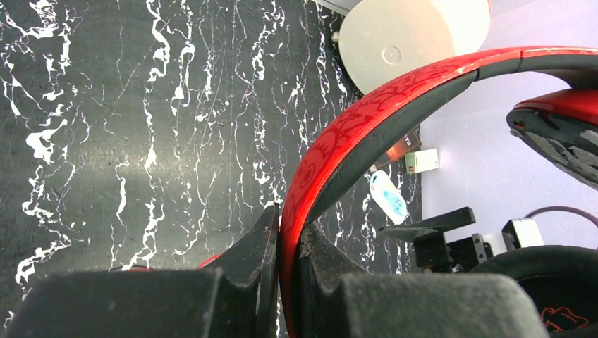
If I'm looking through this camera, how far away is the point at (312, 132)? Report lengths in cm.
about 62.9 centimeters
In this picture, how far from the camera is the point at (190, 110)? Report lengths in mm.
about 479 millimeters
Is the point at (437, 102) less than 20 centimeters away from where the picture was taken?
yes
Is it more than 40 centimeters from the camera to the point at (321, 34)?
yes
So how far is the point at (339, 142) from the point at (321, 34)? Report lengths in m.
about 0.627 meters
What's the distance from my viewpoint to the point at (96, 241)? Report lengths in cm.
about 39.6 centimeters
